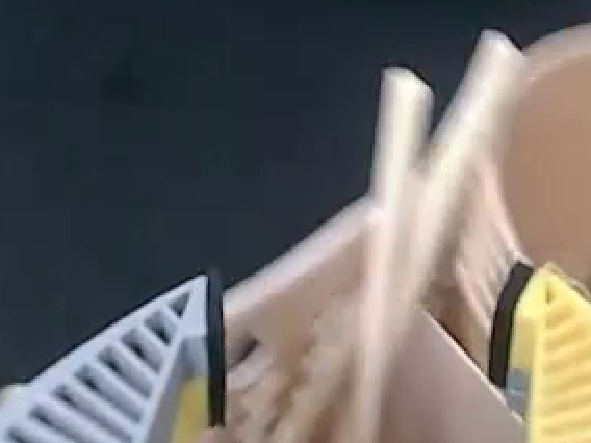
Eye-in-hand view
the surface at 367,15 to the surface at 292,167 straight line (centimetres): 9.1
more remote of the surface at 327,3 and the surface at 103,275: surface at 327,3
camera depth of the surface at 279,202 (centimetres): 35.5
